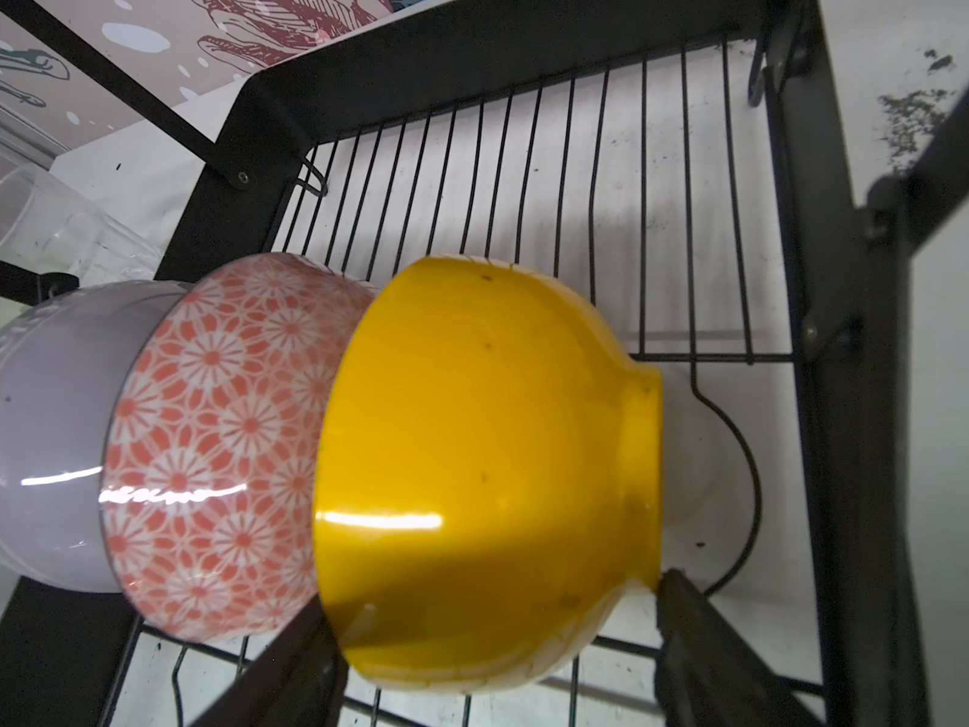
- If you stood in front of the camera looking at it, would the pink-patterned bowl at pixel column 205, row 498 be on your left?
(a) no (b) yes
- a
- For the quickest grab of the pink-patterned bowl at pixel column 205, row 498, should the gripper parked at the left or right edge of the picture be used?
(a) left (b) right
- a
